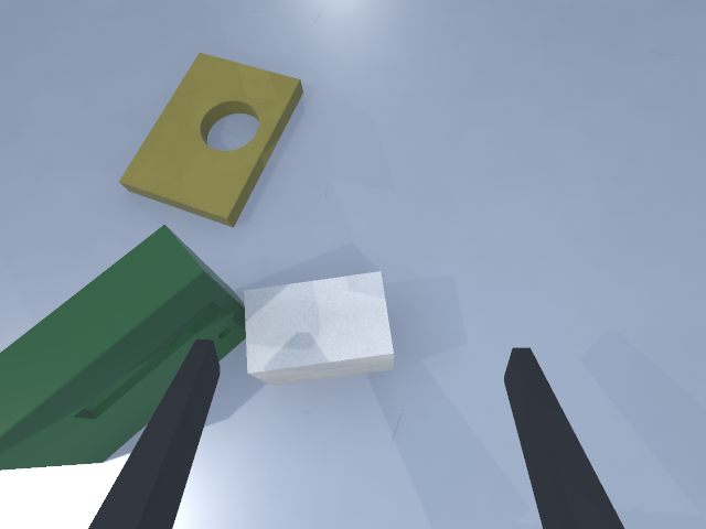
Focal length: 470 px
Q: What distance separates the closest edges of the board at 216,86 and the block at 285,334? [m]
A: 0.056 m
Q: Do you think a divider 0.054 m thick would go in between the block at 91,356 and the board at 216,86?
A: No
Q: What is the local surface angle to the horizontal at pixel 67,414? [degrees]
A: 90°
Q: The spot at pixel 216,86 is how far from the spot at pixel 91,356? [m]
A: 0.185 m
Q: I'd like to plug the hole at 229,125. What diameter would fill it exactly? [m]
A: 0.034 m
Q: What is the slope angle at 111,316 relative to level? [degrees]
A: 0°
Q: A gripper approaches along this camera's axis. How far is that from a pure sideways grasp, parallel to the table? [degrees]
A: 69°
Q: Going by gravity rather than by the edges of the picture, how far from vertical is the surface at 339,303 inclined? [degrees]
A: 90°
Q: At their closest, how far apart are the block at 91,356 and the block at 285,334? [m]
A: 0.004 m
